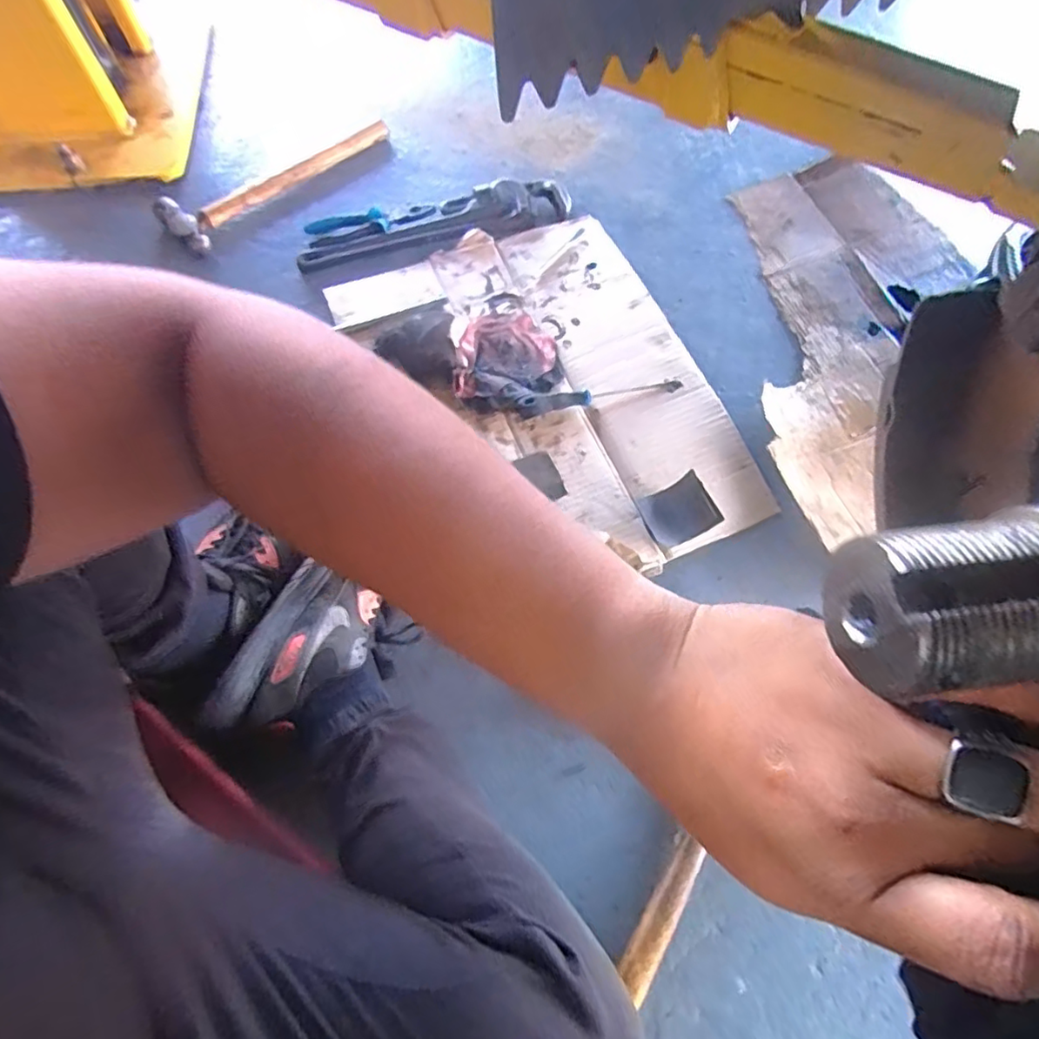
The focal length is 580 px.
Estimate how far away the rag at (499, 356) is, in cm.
79.7
